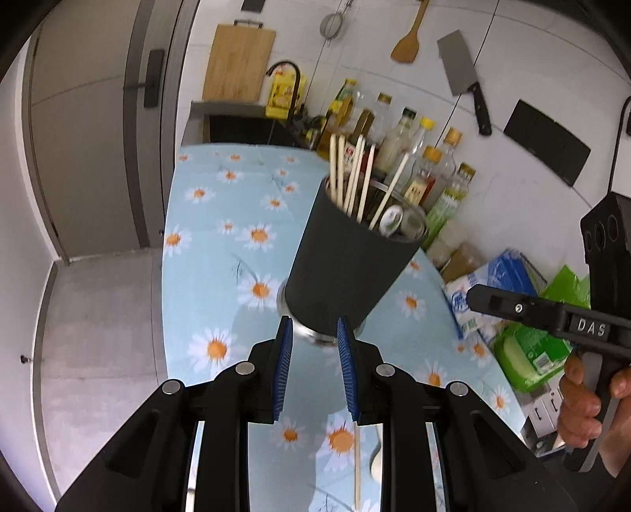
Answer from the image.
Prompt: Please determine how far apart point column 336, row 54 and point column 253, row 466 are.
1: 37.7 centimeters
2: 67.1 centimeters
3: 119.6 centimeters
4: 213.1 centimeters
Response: 3: 119.6 centimeters

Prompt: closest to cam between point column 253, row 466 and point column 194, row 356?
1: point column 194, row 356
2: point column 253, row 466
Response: 2: point column 253, row 466

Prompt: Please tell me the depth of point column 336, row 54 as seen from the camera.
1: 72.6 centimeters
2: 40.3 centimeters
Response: 1: 72.6 centimeters

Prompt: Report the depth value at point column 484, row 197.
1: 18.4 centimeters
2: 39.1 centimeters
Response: 2: 39.1 centimeters

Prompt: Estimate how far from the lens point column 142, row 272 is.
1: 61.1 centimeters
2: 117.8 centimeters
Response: 2: 117.8 centimeters

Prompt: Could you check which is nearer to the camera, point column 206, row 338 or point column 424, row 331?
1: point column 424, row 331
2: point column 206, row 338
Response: 2: point column 206, row 338

